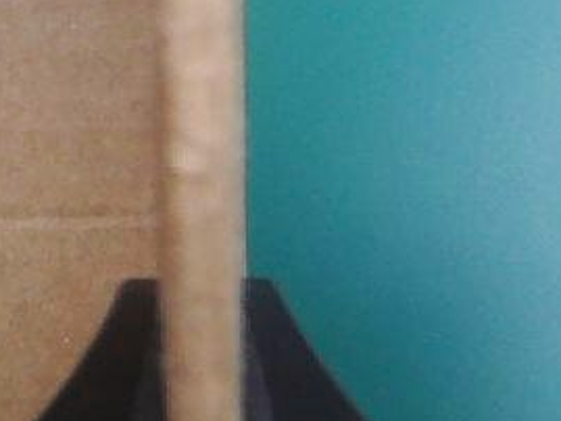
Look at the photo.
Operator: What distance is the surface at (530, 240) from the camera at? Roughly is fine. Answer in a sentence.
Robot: That's 347 mm.
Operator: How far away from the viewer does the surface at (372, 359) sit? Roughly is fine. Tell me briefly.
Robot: About 352 mm from the camera.
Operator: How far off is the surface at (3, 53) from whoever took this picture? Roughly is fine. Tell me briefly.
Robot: About 163 mm from the camera.
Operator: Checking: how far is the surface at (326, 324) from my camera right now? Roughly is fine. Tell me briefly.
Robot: Close to 358 mm.
